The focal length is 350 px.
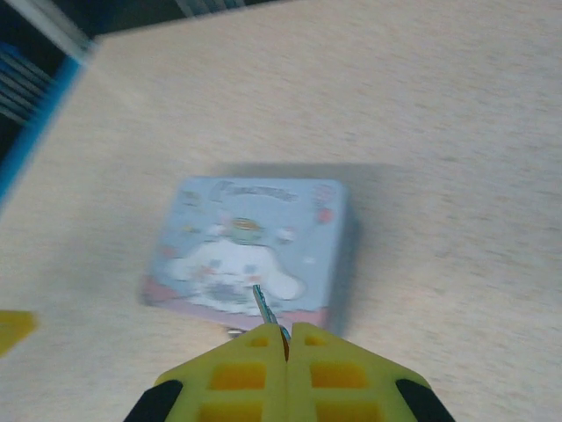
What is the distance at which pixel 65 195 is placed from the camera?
0.541m

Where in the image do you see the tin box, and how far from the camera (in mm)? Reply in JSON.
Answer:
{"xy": [255, 237], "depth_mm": 286}

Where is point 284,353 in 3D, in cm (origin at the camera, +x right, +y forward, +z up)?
(0.0, 7.3, -3.0)

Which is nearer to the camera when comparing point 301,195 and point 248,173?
point 301,195

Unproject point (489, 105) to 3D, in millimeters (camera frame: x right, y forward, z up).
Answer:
(206, 338, 109)

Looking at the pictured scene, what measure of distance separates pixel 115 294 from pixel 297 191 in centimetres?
27.7

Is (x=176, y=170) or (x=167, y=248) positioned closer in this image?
(x=167, y=248)

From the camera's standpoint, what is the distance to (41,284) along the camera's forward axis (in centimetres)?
47.6

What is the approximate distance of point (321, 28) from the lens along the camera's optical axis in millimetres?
476

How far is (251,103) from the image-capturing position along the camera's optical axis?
1.531ft

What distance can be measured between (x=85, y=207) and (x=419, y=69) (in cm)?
49.0

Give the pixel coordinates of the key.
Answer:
[263,306]

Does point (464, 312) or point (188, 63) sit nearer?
point (464, 312)

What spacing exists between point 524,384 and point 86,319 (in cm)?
44.9

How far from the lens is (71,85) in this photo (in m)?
0.751

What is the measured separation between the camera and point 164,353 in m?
0.358

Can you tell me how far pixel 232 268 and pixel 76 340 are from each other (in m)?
0.265

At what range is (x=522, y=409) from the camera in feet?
0.777

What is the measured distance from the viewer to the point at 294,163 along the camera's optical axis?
397 mm
